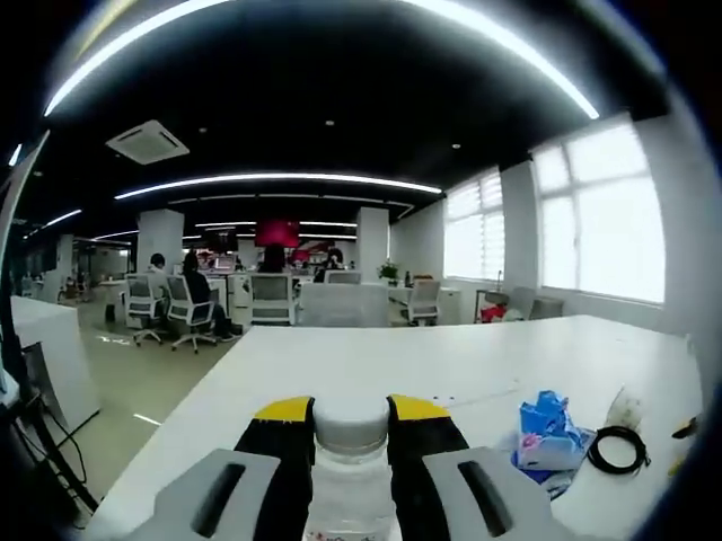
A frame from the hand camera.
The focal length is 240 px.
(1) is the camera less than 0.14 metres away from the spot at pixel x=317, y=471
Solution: Nope.
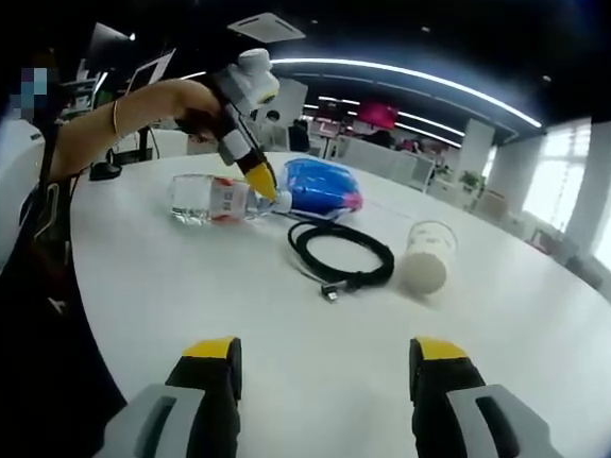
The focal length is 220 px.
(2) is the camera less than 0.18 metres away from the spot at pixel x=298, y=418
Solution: Yep.
